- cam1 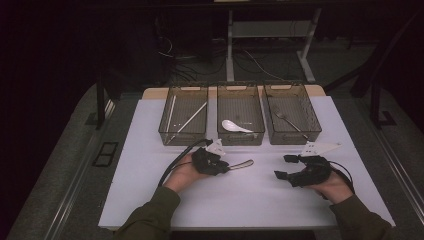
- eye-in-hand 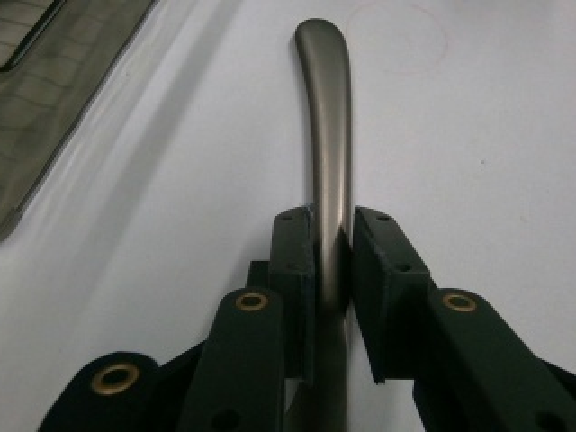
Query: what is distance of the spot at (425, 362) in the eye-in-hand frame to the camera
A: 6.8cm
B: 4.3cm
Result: A
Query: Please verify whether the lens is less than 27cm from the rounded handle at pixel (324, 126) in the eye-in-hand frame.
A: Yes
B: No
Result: A
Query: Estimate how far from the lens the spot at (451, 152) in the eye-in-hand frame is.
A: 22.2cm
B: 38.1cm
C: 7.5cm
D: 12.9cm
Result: D
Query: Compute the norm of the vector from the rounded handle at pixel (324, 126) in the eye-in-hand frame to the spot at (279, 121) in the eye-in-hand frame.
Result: 2.0cm
